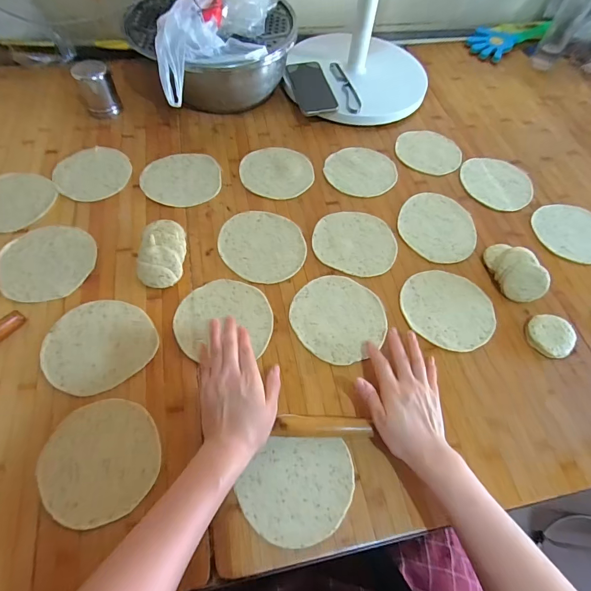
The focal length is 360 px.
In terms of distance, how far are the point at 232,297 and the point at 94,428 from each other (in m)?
0.24

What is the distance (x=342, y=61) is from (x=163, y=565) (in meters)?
0.90

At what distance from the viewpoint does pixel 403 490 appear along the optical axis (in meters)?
0.42

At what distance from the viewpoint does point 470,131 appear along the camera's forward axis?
2.496 ft

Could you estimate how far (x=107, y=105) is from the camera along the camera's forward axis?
704 millimetres

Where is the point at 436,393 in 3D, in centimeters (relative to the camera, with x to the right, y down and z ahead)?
(17.4, 12.1, 44.4)

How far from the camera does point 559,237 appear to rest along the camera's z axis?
24.29 inches

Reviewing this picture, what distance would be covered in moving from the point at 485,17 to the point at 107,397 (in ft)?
4.30

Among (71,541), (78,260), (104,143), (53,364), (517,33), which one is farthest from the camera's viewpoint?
(517,33)

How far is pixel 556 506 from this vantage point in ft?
3.27

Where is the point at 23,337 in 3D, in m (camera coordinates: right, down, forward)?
(-0.361, 0.056, 0.476)

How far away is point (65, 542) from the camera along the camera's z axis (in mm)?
372

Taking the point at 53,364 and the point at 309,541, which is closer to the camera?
the point at 309,541

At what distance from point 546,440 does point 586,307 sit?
23.5 centimetres

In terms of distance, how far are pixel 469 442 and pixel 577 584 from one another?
0.94 m

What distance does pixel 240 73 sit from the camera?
67.8cm

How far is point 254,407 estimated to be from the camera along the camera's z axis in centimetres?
39.7

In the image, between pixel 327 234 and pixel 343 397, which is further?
pixel 327 234

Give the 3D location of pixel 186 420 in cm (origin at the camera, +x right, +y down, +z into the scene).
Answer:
(-13.4, 15.3, 43.9)

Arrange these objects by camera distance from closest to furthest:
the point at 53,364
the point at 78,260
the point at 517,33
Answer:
the point at 53,364
the point at 78,260
the point at 517,33

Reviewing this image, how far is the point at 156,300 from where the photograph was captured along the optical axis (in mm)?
521

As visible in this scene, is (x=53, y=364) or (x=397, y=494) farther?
(x=53, y=364)

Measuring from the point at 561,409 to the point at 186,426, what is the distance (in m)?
0.48
